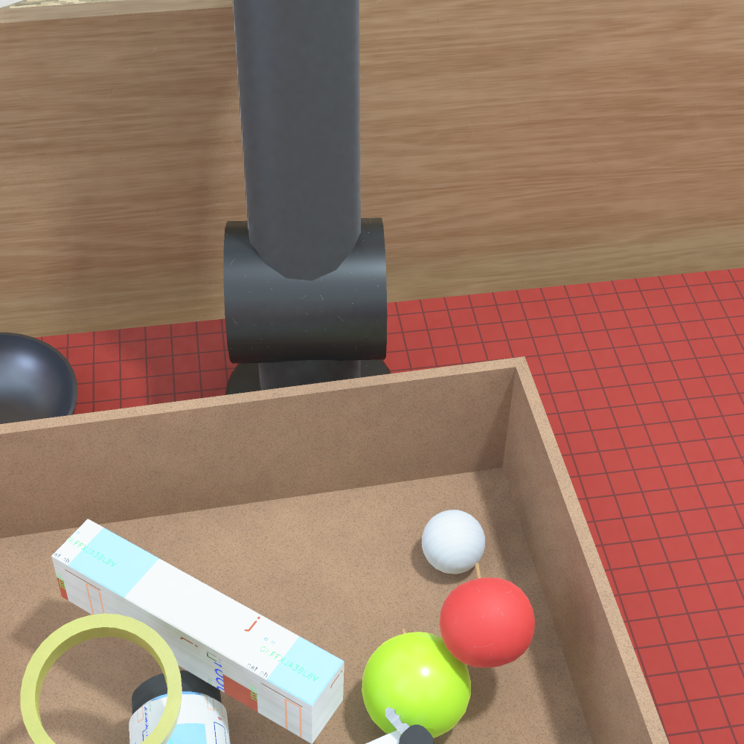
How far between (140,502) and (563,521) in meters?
0.32

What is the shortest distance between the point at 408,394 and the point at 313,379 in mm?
78

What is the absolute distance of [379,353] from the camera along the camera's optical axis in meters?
0.91

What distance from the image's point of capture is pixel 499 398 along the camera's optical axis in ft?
3.06

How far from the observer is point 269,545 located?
94.0 centimetres

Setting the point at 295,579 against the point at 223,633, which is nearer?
the point at 223,633

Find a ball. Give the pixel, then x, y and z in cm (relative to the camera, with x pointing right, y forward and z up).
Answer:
[453,542], at (5.9, 89.2, -12.2)

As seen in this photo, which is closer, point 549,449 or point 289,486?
point 549,449

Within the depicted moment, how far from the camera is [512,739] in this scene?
83.4 cm

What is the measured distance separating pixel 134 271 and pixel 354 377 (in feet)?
0.85

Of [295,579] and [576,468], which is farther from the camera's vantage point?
[576,468]

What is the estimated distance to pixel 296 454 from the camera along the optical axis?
935 millimetres

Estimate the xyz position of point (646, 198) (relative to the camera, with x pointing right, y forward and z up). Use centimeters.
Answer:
(25.0, 113.4, 15.9)

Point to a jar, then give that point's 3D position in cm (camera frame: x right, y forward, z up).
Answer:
(193, 716), at (-11.2, 77.7, -21.6)

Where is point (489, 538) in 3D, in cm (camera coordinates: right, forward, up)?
(9.0, 94.6, -12.7)

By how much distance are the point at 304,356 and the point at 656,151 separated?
0.40m

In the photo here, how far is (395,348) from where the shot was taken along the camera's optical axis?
3.571 feet

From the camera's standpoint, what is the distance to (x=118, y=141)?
1005 millimetres

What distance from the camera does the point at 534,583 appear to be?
0.92m
